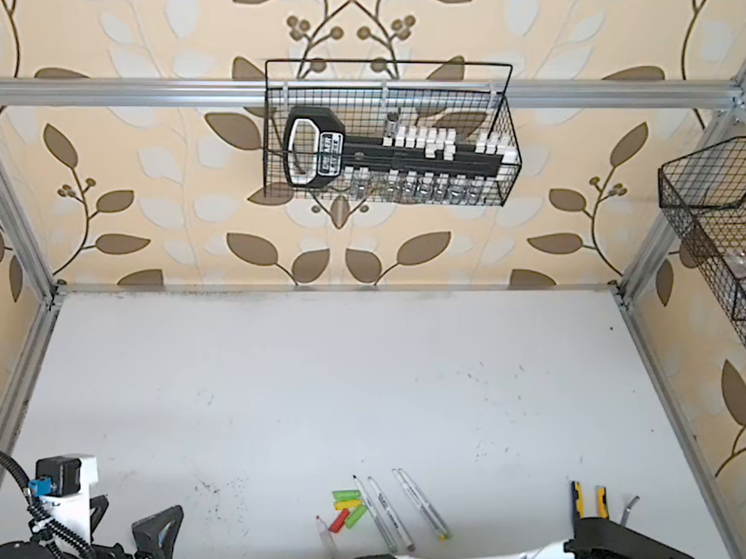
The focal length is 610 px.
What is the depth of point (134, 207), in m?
1.13
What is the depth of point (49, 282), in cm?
127.2
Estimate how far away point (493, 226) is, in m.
1.16
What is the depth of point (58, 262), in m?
1.26
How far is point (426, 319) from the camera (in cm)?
121.4
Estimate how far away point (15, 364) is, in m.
1.20
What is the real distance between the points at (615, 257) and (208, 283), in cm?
82.3
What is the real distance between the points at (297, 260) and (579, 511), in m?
0.68
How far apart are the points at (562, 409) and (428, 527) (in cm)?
33.6
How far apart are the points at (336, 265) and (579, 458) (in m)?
0.57
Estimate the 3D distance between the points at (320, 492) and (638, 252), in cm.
78.9
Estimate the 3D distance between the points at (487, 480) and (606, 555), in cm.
47.0
